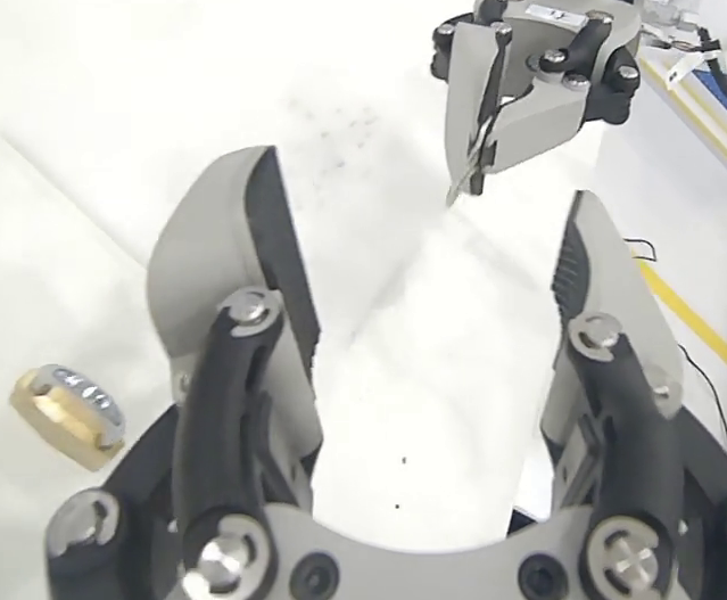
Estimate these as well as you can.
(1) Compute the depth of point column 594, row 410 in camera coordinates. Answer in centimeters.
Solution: 8.2 cm or so.
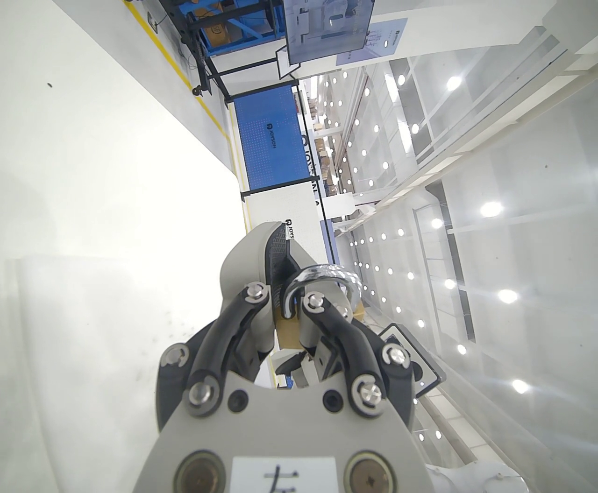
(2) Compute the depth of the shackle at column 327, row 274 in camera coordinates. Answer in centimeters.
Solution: 12.0 cm or so.
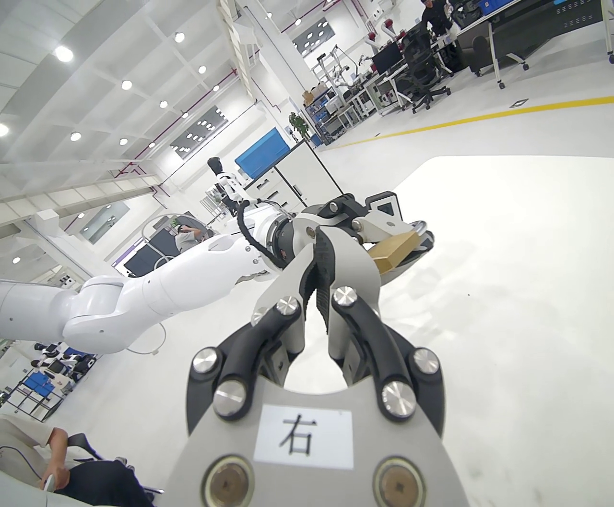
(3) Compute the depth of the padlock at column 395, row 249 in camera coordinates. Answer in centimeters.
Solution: 15.1 cm or so.
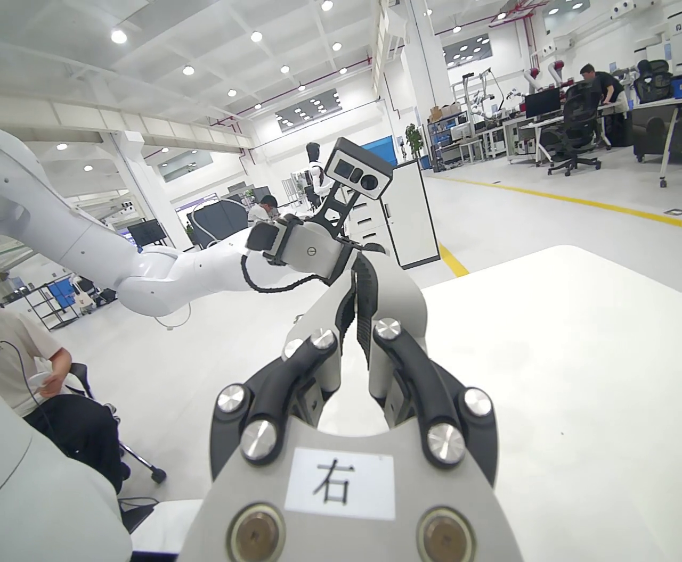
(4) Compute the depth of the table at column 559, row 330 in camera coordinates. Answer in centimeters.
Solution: 33.1 cm or so.
